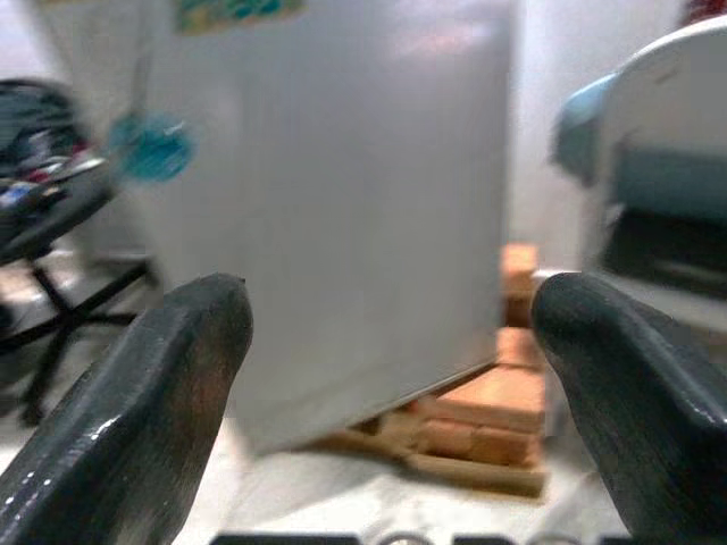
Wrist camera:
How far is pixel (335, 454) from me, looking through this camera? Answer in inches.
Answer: In this image, the depth of pixel (335, 454) is roughly 37.4 in.
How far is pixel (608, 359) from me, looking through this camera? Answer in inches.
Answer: In this image, the depth of pixel (608, 359) is roughly 3.0 in.
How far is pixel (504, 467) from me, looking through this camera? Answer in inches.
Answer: In this image, the depth of pixel (504, 467) is roughly 32.6 in.
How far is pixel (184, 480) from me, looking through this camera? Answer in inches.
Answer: In this image, the depth of pixel (184, 480) is roughly 2.9 in.
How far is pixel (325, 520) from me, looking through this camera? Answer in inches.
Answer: In this image, the depth of pixel (325, 520) is roughly 33.3 in.
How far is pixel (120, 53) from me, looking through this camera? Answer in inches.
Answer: In this image, the depth of pixel (120, 53) is roughly 14.6 in.
